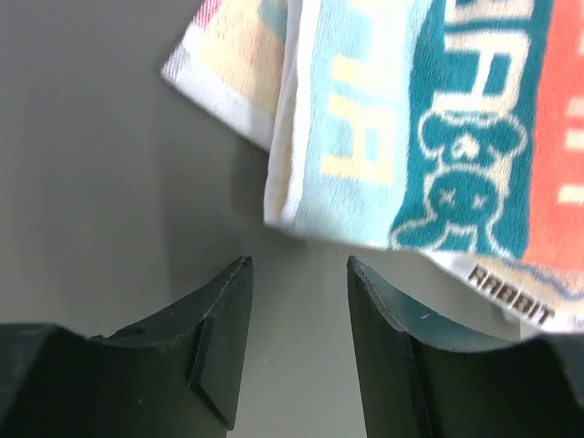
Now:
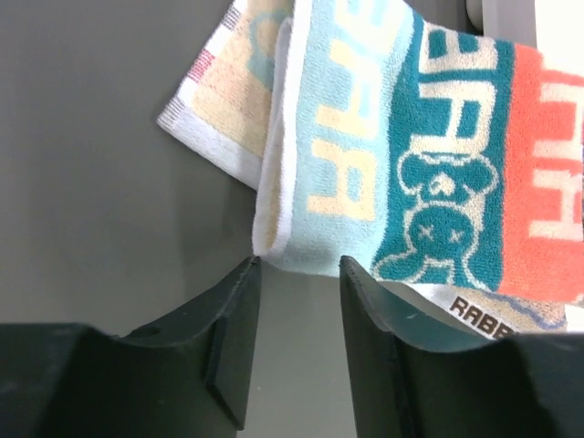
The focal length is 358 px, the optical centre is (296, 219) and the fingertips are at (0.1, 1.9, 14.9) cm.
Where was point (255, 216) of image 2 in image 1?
[267, 179]
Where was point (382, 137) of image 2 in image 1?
[403, 94]
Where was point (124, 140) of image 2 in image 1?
[124, 94]
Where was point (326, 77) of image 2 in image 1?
[344, 25]
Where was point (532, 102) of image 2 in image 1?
[570, 54]
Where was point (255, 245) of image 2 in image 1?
[266, 210]
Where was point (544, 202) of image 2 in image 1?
[576, 165]
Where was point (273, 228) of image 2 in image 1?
[285, 191]
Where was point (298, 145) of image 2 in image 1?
[313, 100]
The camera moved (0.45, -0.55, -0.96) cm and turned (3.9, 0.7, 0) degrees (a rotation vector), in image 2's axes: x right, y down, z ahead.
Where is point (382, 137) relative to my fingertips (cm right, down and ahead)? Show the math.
Match in image 1: (403, 94)
Lens distortion: small
With the camera's turn undone = (403, 94) rotated by (-3.9, -0.7, 0) degrees = (396, 121)
Disparity in y = 121 - 137 = -16 px
Pixels from centre = 121 - 219 = -98 px
Depth = (focal length * move down - pixels from centre * move ahead) / disparity = (358 * (-0.55) - (-98) * (-0.96)) / (-16) = (-196.9 - 94.08) / (-16) = -290.98 / (-16) = 18.2 cm
Right of the camera = (x - centre x) * depth / focal length = (382 - 296) * 18.2 / 358 = 4.4 cm
Down from the camera = (y - centre y) * depth / focal length = (137 - 219) * 18.2 / 358 = -4.2 cm
From the fingertips = (right, down, depth) - fingertips = (4.4, -4.2, 18.2) - (0.1, 1.9, 14.9) = (4.3, -6.1, 3.3) cm
Would closing now pinch that exact spot? no
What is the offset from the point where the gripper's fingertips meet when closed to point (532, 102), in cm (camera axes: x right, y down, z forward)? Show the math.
Match in image 1: (570, 54)
Lens distortion: small
With the camera's turn undone = (570, 54) rotated by (-3.9, -0.7, 0) degrees = (556, 84)
Disparity in x = 556 - 532 = 24 px
Pixels from centre = 556 - 296 = 260 px
Depth = (focal length * move right - pixels from centre * move ahead) / disparity = (358 * 0.45 - 260 * (-0.96)) / 24 = (161.1 - (-249.6)) / 24 = 410.7 / 24 = 17.1 cm
Right of the camera ~ 11.4 cm
Down from the camera ~ -5.7 cm
From the fingertips = (right, down, depth) - fingertips = (11.4, -5.7, 17.1) - (0.1, 1.9, 14.9) = (11.3, -7.6, 2.2) cm
Would closing now pinch that exact spot? no
